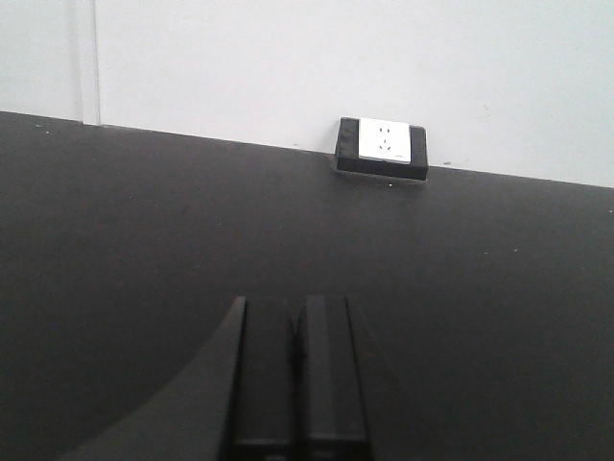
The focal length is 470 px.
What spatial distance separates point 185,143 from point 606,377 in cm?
65.9

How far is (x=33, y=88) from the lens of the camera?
833mm

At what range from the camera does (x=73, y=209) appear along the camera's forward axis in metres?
0.542

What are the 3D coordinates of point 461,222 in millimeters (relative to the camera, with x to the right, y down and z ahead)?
(226, 19, 640)

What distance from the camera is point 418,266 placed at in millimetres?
516

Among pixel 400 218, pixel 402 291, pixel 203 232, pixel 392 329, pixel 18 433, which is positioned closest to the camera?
pixel 18 433

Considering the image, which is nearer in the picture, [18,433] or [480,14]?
[18,433]

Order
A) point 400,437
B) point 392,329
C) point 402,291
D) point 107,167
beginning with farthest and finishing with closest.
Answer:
point 107,167
point 402,291
point 392,329
point 400,437

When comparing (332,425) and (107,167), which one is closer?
(332,425)

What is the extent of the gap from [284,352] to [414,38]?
0.763 metres

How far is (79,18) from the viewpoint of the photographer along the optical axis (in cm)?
78.0

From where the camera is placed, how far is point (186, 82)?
2.676ft

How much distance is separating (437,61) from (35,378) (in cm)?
71.0

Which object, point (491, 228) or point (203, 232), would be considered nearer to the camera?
point (203, 232)

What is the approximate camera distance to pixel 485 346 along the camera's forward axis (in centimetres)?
40.4

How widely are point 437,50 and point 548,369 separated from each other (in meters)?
0.547

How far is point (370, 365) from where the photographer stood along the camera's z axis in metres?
0.091

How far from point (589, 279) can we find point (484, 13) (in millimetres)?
439

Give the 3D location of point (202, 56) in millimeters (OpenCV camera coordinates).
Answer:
(-151, -254, 796)

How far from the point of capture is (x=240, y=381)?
0.285 feet

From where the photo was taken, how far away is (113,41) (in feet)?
2.604

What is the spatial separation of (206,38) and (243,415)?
30.77 inches

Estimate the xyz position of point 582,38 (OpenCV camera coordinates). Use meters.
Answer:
(0.457, -0.268, 0.755)
